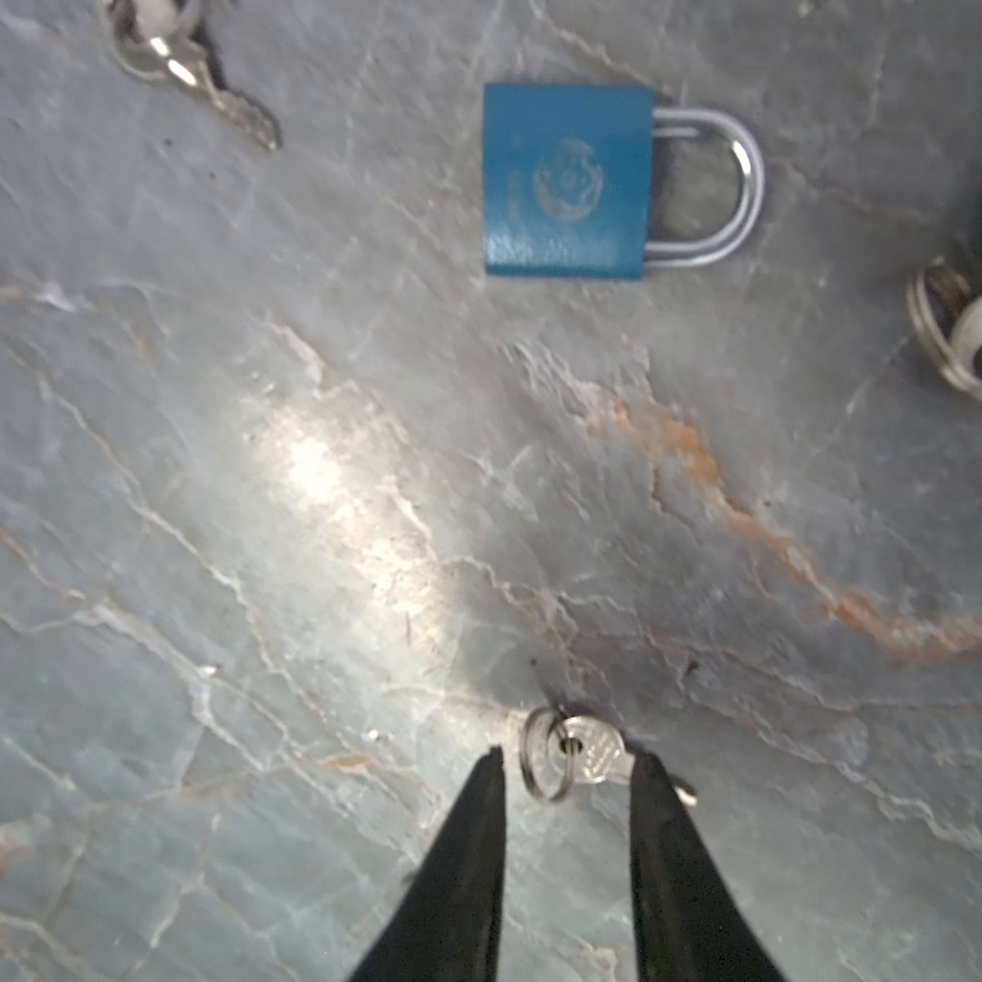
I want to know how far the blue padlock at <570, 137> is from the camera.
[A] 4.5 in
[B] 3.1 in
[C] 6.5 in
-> B
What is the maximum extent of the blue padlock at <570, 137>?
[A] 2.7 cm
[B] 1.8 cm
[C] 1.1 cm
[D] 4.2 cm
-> D
